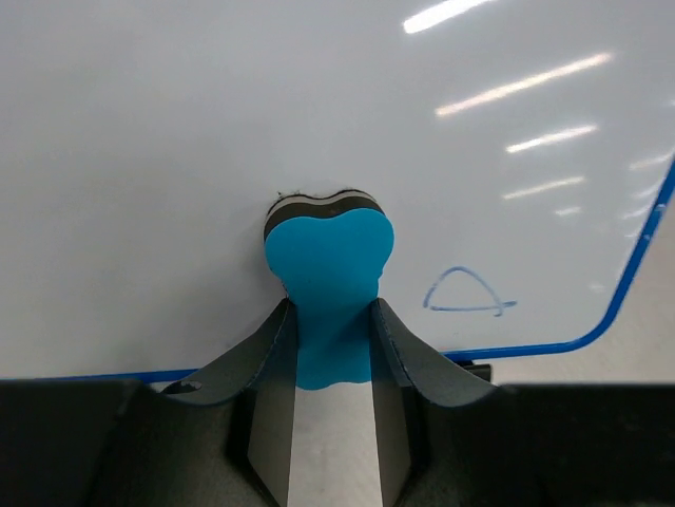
depth at the point at (252, 109) (centimetres): 12
estimated depth of the small blue triangle scribble (centimetres): 17
blue bone-shaped eraser visible: Y
the point at (417, 177) z-depth (centimetres): 13
